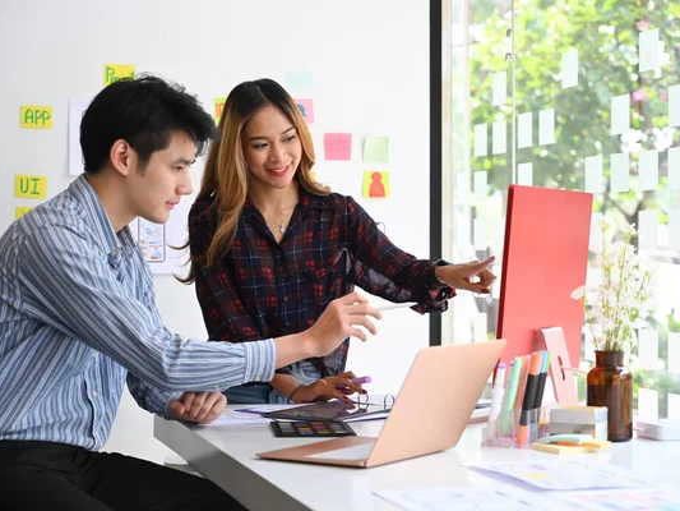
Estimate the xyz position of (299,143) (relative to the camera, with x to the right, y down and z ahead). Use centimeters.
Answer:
(-10, -28, 225)

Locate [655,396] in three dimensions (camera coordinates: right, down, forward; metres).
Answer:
(0.93, 0.42, 2.64)

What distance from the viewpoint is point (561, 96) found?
10.1 feet

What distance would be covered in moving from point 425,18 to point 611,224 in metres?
2.22

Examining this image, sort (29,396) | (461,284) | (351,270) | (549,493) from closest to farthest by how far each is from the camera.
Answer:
(549,493), (29,396), (461,284), (351,270)

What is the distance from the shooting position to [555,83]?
3.14 metres

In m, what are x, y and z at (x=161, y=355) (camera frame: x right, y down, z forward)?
(-0.29, 0.16, 1.43)

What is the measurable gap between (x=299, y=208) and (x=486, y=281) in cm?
56

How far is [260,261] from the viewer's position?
220 centimetres

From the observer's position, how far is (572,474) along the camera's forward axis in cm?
118

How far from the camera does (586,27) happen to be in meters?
2.96

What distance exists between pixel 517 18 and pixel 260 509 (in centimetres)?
265

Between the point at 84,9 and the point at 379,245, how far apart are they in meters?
1.57

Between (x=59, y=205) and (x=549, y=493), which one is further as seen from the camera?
(x=59, y=205)

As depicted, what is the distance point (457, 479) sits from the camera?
1.16 m

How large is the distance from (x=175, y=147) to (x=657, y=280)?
1.52 metres

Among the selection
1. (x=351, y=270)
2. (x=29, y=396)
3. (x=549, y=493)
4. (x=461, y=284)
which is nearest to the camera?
(x=549, y=493)

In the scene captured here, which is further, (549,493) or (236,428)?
(236,428)

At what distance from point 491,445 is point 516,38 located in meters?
2.29

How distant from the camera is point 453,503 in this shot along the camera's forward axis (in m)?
1.01

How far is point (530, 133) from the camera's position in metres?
3.27

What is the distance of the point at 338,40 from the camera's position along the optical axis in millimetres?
3453

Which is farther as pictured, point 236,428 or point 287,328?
point 287,328
